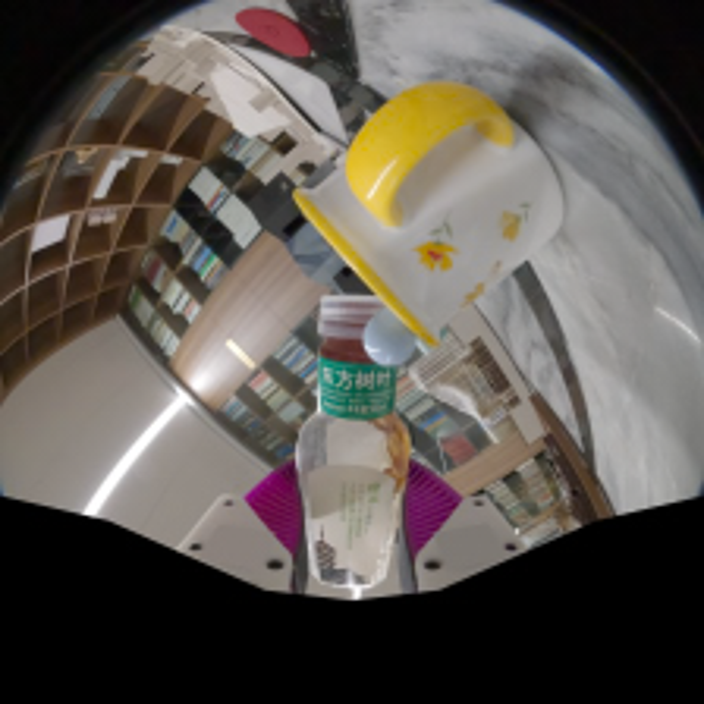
**Question:** Depth estimate for pixel (x=469, y=435), please.
**Answer:** 257.5 centimeters.

**Question:** Please report the distance between the lens and pixel (x=325, y=253).
**Answer:** 45.2 centimeters.

**Question:** Depth estimate for pixel (x=275, y=171), please.
**Answer:** 173.9 centimeters.

**Question:** Could you estimate how far pixel (x=576, y=347) is from the camera?
**Answer:** 16.2 centimeters.

**Question:** what depth is pixel (x=290, y=202) at
**Answer:** 40.9 centimeters.

**Question:** What's the additional depth of pixel (x=202, y=209) compared with pixel (x=447, y=309)?
**Answer:** 221.7 centimeters.

